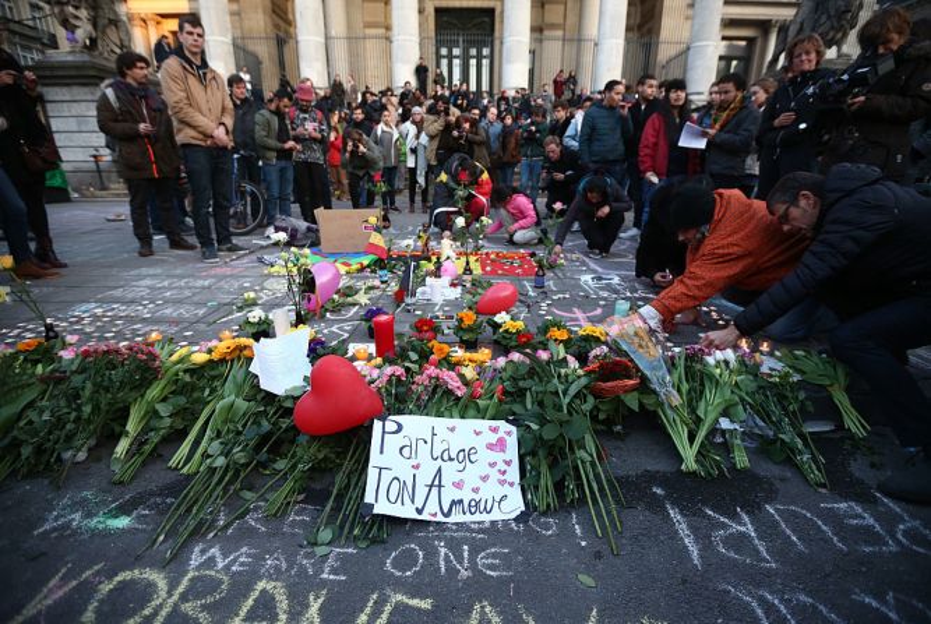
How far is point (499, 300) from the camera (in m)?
3.443
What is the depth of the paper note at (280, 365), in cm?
214.5
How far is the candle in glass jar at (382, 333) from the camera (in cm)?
255.1
